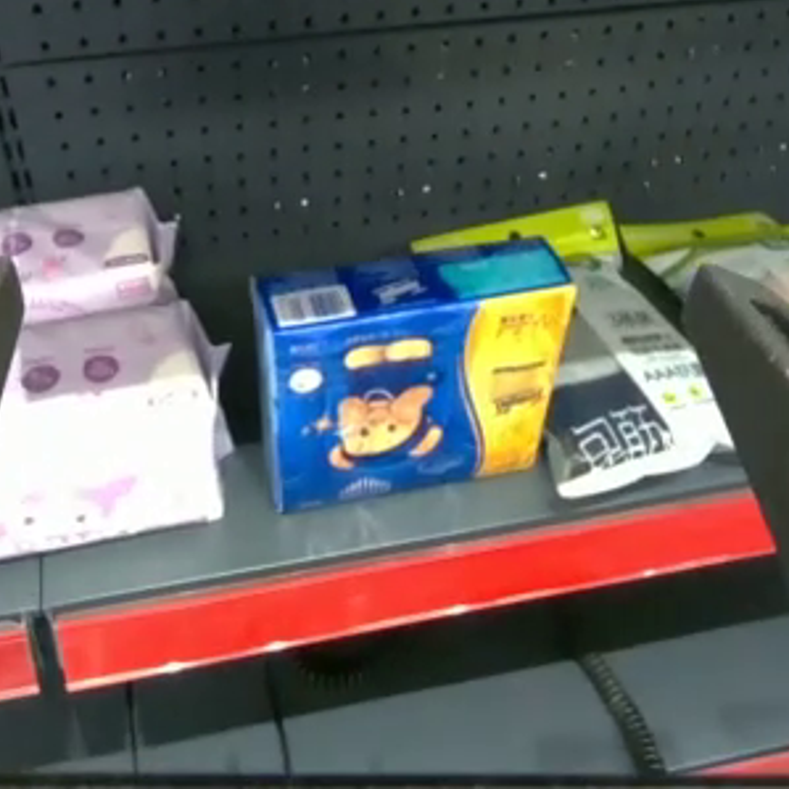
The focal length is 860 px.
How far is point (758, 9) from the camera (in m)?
0.62
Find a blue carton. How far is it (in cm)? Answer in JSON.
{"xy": [415, 378], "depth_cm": 45.3}
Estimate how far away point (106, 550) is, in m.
0.49
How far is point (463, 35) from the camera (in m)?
0.59
